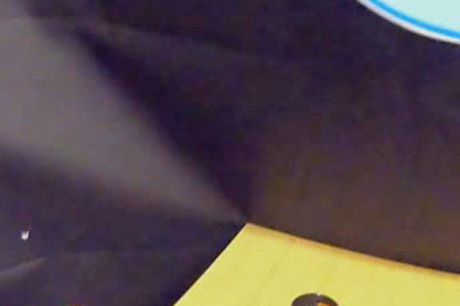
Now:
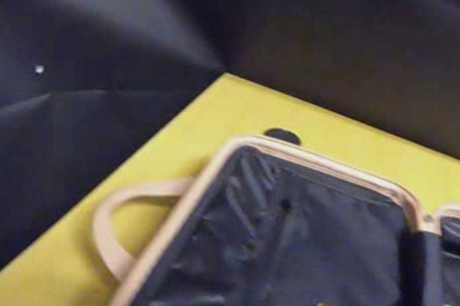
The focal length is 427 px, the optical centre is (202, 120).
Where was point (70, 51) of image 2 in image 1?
[57, 212]
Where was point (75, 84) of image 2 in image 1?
[69, 247]
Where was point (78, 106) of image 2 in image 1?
[74, 271]
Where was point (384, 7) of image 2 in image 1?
[438, 139]
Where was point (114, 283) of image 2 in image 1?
out of view
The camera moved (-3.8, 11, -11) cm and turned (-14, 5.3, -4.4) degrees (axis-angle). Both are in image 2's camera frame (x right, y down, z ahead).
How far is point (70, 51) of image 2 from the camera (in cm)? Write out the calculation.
Match in image 1: (57, 212)
Lens distortion: too large to triangulate
Depth ≈ 61.3 cm
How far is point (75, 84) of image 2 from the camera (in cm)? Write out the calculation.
Match in image 1: (69, 247)
Lens distortion: too large to triangulate
Depth ≈ 64.6 cm
